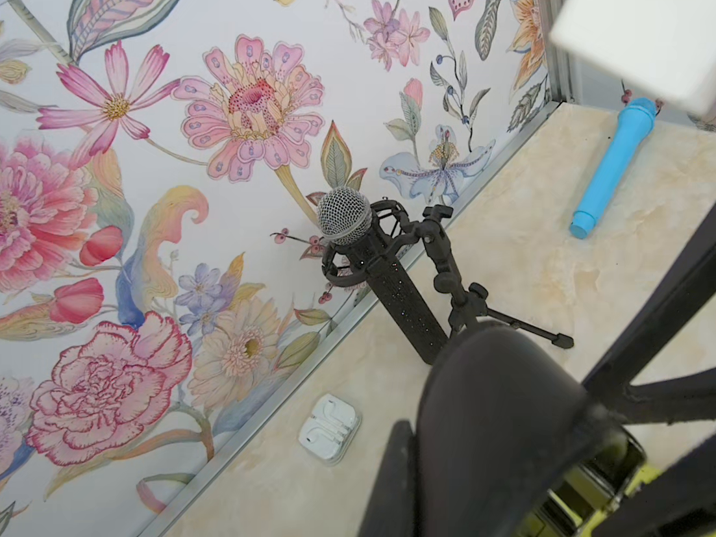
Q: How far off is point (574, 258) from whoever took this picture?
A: 0.514 m.
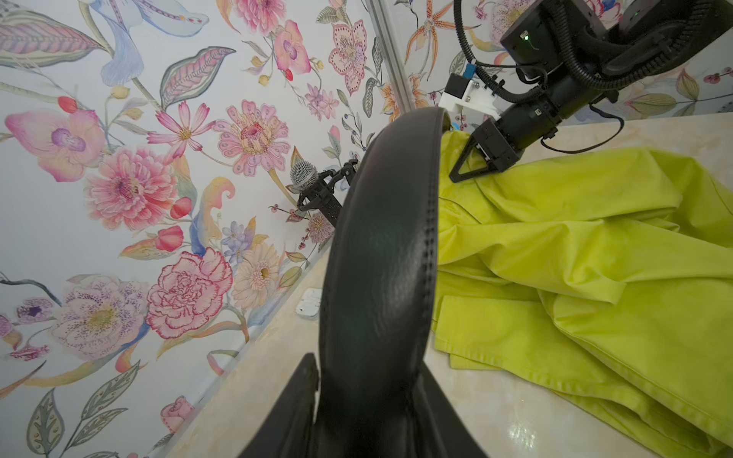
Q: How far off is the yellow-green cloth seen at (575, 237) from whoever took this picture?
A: 0.288 m.
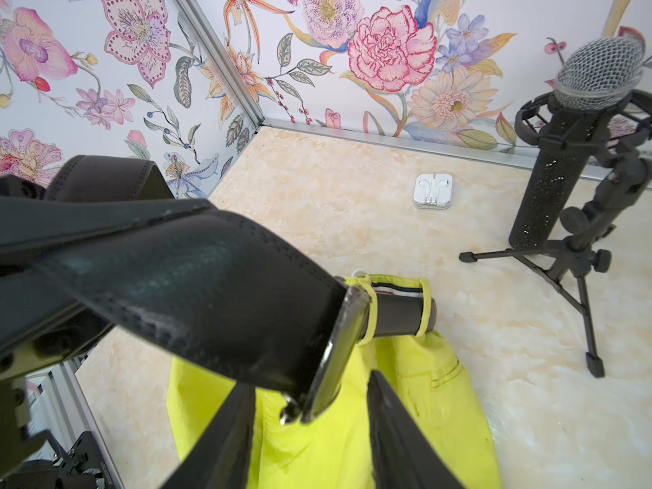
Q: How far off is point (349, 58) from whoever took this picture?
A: 0.482 m.
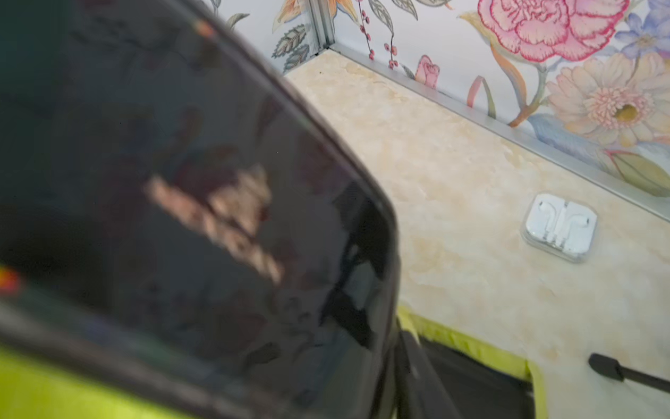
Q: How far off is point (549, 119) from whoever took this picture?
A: 0.434 m.
